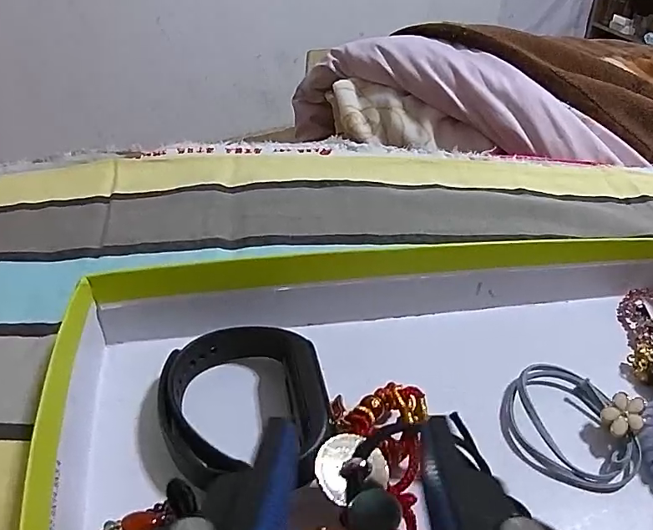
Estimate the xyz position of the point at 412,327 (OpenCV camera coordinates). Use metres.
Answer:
(0.034, 0.025, 0.199)

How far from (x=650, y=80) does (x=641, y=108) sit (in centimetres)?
27.7

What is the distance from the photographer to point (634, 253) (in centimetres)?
21.4

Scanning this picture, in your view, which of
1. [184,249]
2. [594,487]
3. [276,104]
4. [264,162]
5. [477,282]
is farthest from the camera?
[276,104]

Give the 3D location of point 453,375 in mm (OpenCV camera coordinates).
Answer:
(47, 40, 182)

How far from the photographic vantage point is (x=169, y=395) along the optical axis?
0.149 metres

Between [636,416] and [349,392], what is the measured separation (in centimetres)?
10.6

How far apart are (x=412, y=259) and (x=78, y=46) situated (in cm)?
102.6

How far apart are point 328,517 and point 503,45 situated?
588 millimetres

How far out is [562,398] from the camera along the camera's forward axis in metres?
0.174

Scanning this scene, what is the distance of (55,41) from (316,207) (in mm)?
941

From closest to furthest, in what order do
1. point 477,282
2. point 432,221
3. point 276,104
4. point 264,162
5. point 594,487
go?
point 594,487, point 477,282, point 432,221, point 264,162, point 276,104

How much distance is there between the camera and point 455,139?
533 mm

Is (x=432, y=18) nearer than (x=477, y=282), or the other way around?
(x=477, y=282)

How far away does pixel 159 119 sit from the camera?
113.5cm

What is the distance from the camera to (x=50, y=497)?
0.111m

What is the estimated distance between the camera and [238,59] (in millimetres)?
1169

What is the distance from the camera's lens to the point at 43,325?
0.627ft

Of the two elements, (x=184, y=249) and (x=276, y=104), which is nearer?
(x=184, y=249)

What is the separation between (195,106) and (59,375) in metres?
1.140

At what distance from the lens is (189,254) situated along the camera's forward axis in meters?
0.232

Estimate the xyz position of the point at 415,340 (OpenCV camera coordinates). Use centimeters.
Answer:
(3.4, 2.9, 19.5)

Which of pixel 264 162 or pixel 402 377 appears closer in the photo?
pixel 402 377
